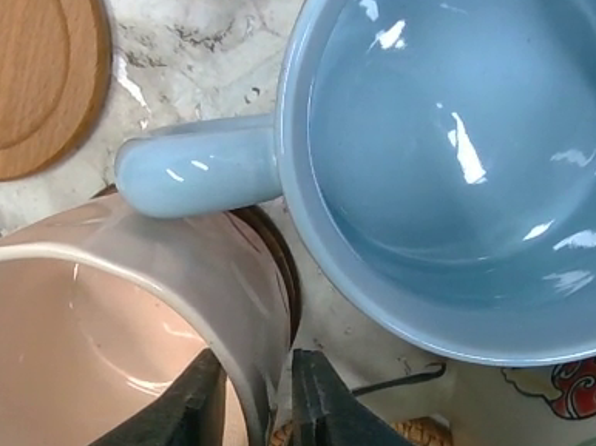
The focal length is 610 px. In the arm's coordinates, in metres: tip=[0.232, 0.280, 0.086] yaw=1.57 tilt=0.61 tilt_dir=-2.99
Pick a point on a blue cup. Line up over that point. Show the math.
Blue cup: at (519, 142)
Spot straight below the gripper: (259, 359)
Gap right in the picture ≈ 0.072 m
Gap up in the picture ≈ 0.050 m
Picture right, in the arm's axes = (cos(yaw), sin(yaw)) = (cos(1.57), sin(1.57)) = (0.001, 1.000)
Picture up, in the arm's axes = (-sin(yaw), cos(yaw)) = (-1.000, 0.001)
Move = gap right * picture right + gap up * picture up = 0.072 * (0.001, 1.000) + 0.050 * (-1.000, 0.001) = (-0.050, 0.072) m
Goal = tip + move = (0.232, 0.280) + (-0.050, 0.072) = (0.182, 0.352) m
Distance to move = sqrt((-0.050)^2 + 0.072^2) = 0.088 m
Already lined up (within 0.02 m)? 0.088 >= 0.02, so no
